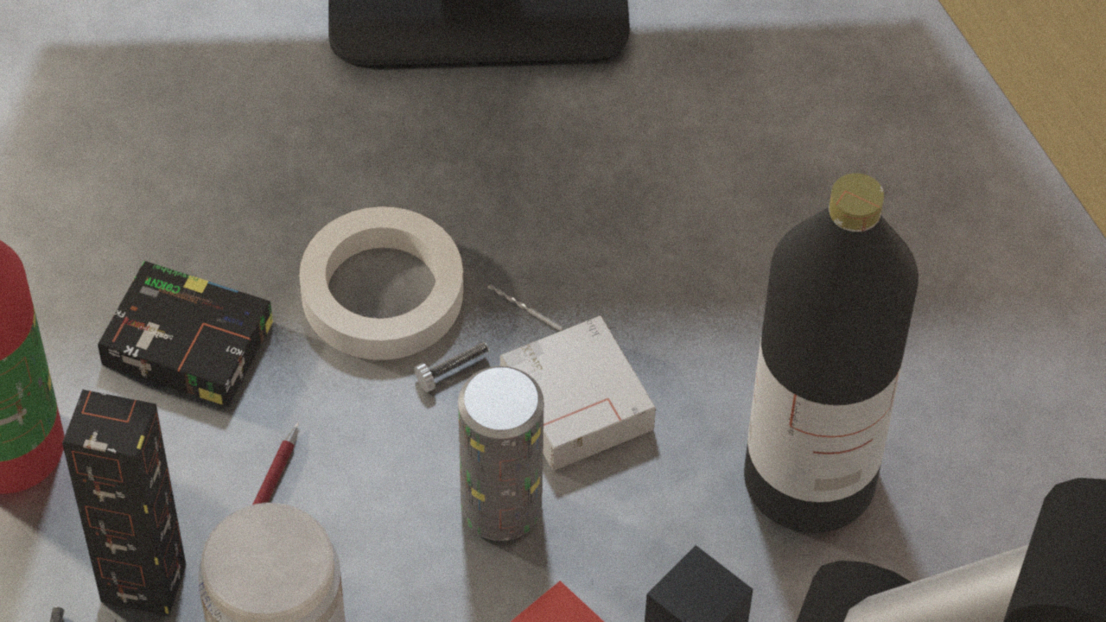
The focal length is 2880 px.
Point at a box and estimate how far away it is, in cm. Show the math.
Position in the image: (186, 333)
Endpoints: (117, 310), (255, 355)
Span in pixels = sqrt((255 - 117)**2 + (355 - 310)**2) = 145 px
Physical span ~ 9.8 cm
Distance = focal length * physical span / span in pixels = 2880 * 9.8 / 145 = 194.6 cm
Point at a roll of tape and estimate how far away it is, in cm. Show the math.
Position in the image: (386, 331)
Endpoints: (301, 283), (462, 283)
Span in pixels = 462 - 301 = 161 px
Physical span ~ 11.0 cm
Distance = focal length * physical span / span in pixels = 2880 * 11.0 / 161 = 196.8 cm
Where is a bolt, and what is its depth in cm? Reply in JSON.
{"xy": [447, 366], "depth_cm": 193.3}
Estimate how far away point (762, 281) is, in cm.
199.1
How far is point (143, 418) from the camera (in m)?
1.69
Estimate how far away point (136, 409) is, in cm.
169.5
